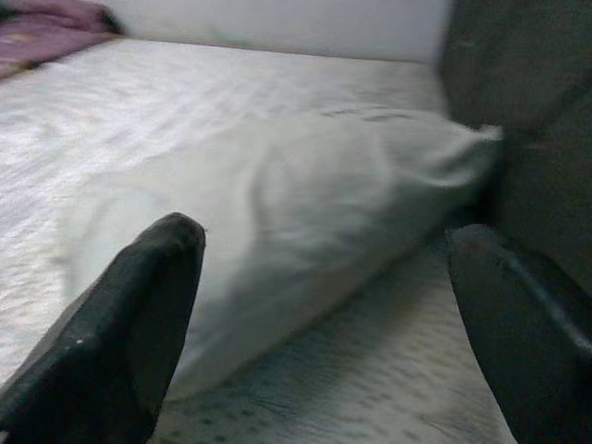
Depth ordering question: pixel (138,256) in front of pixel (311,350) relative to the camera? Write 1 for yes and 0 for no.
1
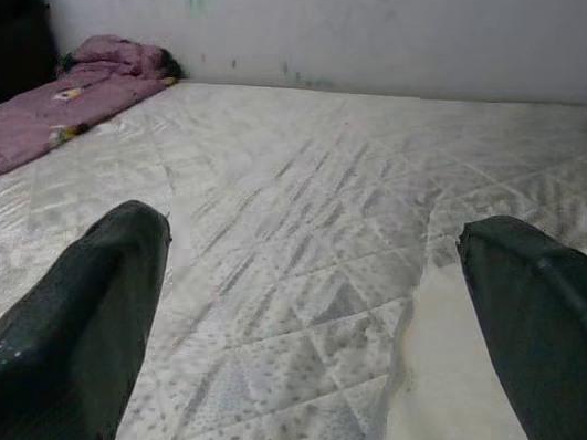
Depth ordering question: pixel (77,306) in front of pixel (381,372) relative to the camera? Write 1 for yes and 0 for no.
1
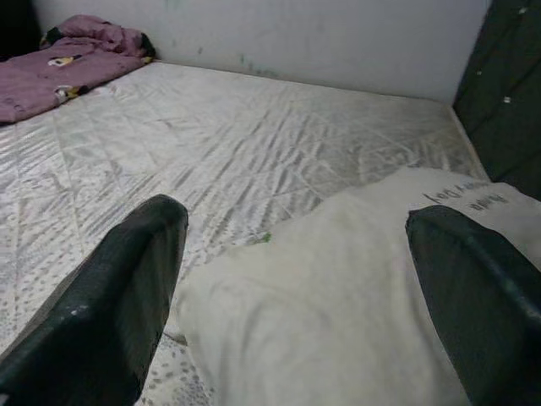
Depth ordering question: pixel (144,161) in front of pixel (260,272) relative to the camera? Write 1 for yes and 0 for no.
0
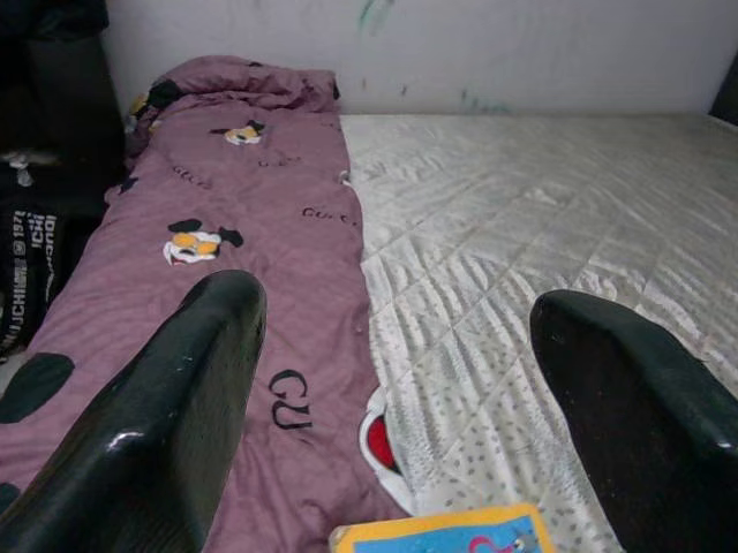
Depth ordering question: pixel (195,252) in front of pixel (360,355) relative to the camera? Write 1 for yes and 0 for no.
0
